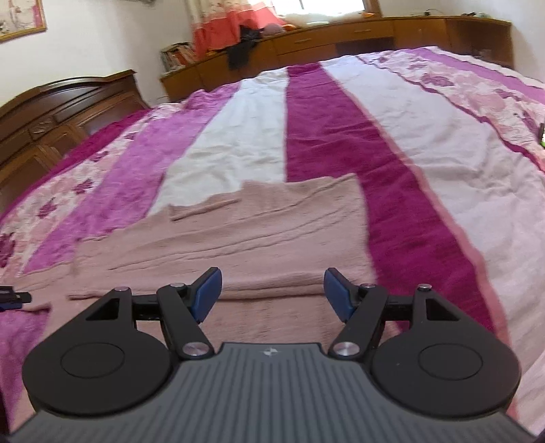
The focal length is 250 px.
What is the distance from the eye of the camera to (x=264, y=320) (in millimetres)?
203

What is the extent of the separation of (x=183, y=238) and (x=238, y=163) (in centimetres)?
21.0

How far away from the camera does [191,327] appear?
0.213 ft

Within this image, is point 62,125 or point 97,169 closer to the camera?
point 97,169

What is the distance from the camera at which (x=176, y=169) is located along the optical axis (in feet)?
1.824

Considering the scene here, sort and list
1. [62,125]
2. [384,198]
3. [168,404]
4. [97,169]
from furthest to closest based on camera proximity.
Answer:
[62,125], [97,169], [384,198], [168,404]

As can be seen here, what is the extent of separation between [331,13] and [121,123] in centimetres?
216.4

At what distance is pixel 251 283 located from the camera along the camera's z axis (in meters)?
0.229

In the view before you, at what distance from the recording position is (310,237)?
0.268 meters

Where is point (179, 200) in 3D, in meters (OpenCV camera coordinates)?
(-0.175, -0.024, 0.462)

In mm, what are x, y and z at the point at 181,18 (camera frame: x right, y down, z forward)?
(-999, -2139, 2069)

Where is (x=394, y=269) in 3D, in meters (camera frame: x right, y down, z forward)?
(0.107, 0.049, 0.199)

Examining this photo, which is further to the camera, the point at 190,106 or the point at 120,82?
the point at 120,82

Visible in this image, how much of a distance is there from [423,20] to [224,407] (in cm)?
270.0

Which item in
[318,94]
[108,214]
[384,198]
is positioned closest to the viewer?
[384,198]

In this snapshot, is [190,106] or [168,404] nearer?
[168,404]

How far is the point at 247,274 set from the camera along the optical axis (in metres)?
0.251

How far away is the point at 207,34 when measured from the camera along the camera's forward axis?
6.594 feet

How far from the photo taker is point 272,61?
2032mm

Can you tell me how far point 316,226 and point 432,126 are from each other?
0.990 feet

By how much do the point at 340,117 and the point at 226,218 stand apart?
0.343 metres

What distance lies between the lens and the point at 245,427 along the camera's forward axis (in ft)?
0.108

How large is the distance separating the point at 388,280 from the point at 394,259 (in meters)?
0.024
